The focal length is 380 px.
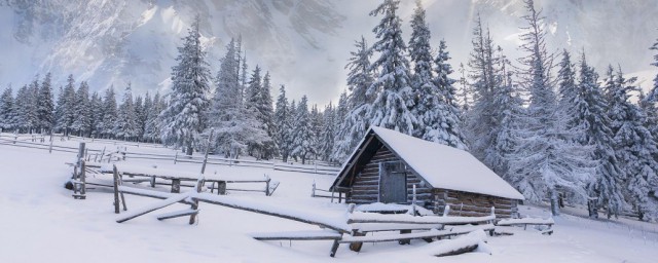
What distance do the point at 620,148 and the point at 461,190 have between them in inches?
982

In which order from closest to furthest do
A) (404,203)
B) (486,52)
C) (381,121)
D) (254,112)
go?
(404,203), (381,121), (486,52), (254,112)

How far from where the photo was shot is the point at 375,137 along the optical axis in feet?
62.7

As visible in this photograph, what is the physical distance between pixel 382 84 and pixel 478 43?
14.7m

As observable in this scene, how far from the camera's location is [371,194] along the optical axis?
20141 mm

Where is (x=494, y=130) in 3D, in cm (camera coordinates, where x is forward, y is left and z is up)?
(3388, -1480, 5)

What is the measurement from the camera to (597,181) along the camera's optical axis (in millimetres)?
30734

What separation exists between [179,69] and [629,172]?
44.9 meters

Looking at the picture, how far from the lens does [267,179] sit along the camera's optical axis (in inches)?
973

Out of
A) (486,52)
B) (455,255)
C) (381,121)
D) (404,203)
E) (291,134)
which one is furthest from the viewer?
(291,134)

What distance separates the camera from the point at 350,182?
21.7 meters

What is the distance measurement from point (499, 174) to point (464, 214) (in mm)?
17980

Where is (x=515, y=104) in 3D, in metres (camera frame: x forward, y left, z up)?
(33.28, -16.44, 2.40)

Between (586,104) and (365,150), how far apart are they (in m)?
23.7

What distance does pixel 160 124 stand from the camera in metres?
44.4

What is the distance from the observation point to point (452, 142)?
29.2 m

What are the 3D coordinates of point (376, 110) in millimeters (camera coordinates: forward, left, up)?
(28984, -3668, 1617)

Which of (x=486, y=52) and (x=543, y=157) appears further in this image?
(x=486, y=52)

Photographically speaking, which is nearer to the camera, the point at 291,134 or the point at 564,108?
the point at 564,108

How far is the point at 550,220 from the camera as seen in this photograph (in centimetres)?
1880

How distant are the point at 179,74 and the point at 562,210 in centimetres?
4203

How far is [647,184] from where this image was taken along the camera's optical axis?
30.7 metres
